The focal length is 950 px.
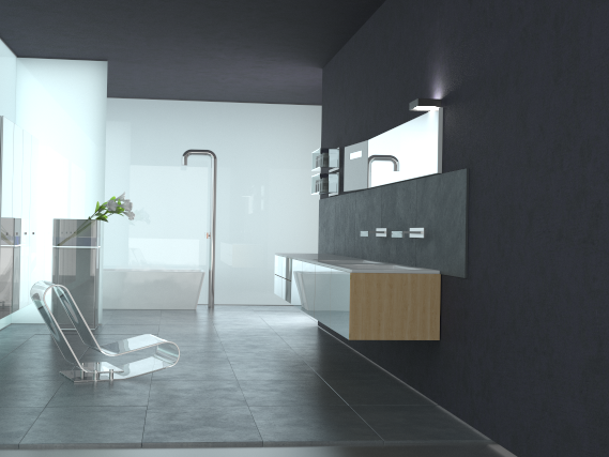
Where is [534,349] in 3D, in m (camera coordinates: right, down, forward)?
(1.36, 0.72, 5.63)

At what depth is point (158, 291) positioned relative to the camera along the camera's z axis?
641 inches

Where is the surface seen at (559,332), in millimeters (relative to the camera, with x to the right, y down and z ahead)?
(1413, 576, 5280)

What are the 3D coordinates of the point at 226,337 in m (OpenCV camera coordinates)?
(-1.00, 1.40, 12.20)

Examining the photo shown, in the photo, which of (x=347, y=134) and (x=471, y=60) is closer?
(x=471, y=60)

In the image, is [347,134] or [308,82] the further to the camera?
[308,82]

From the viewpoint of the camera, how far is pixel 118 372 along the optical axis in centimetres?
887

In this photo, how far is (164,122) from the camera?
1745cm

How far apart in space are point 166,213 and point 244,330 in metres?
4.91

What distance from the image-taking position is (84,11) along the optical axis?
10536mm

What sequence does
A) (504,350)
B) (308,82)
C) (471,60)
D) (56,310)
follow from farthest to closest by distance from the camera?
1. (308,82)
2. (56,310)
3. (471,60)
4. (504,350)

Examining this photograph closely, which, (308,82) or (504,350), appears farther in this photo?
(308,82)

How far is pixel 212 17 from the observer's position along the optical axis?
10742 mm

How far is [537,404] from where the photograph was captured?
219 inches

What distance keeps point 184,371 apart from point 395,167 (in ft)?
9.28

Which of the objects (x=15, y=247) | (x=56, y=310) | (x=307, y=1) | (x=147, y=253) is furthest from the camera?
(x=147, y=253)

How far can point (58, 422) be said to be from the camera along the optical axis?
21.9ft

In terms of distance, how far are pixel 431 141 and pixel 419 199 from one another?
64 cm

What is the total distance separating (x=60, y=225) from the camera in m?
12.7

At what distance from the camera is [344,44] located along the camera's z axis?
478 inches

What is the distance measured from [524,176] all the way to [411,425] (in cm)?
208

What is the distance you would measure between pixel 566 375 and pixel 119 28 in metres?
7.91

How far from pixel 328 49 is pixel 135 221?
6353mm
